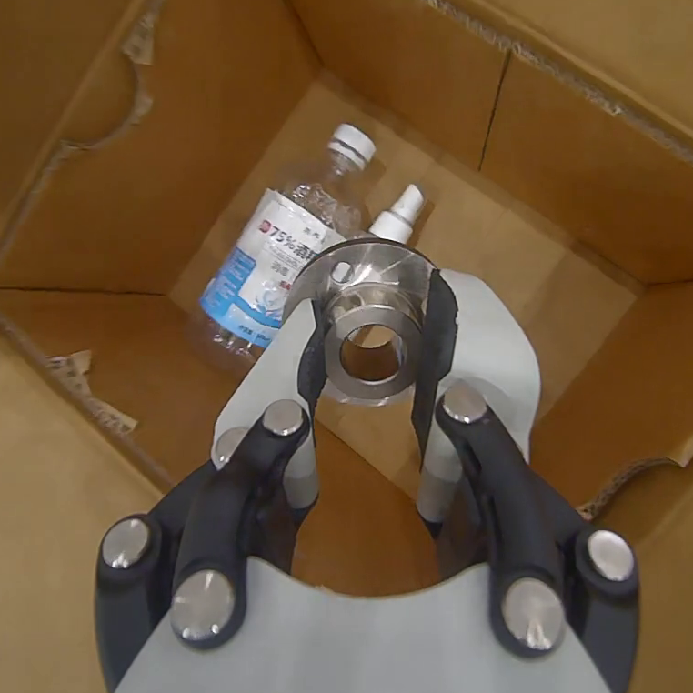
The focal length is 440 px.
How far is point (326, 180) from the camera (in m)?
0.283
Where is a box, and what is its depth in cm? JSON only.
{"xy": [651, 115], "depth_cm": 14.6}
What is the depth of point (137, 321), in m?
0.283
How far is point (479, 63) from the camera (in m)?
0.183
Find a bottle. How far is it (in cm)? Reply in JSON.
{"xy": [311, 211], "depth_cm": 27.2}
